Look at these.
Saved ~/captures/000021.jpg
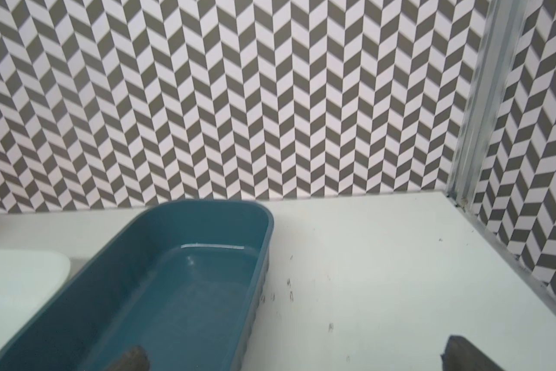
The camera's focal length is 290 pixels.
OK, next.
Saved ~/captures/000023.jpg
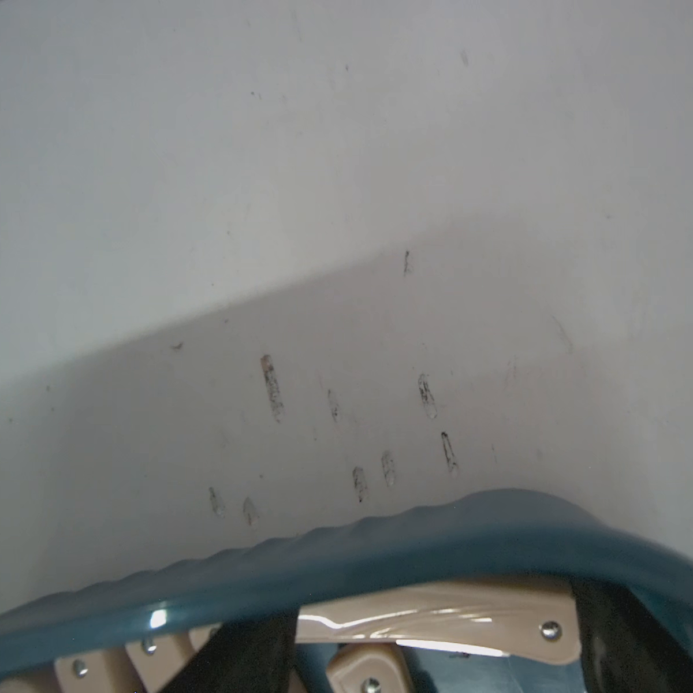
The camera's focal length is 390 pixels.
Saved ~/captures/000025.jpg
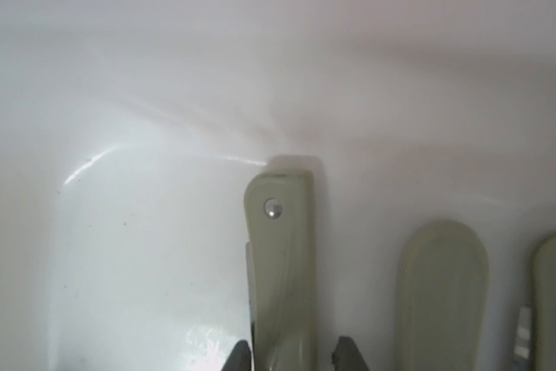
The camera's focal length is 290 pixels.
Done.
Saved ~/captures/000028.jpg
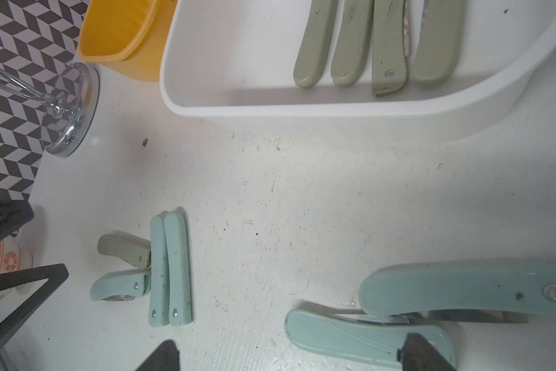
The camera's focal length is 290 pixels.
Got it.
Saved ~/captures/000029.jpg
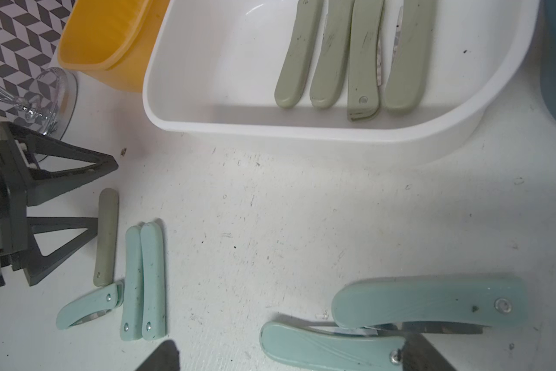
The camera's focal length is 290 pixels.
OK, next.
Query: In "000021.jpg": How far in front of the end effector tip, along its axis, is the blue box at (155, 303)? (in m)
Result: 0.152
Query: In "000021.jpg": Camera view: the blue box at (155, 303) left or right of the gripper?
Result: left
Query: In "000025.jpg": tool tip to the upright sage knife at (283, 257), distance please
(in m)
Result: 0.031
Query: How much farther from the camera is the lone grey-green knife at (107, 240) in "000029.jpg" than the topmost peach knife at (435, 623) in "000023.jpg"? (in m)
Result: 0.193
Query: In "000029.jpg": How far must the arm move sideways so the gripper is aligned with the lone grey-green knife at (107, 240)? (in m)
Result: 0.170 to the left
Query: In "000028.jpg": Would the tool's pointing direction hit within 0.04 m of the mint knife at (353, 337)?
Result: no
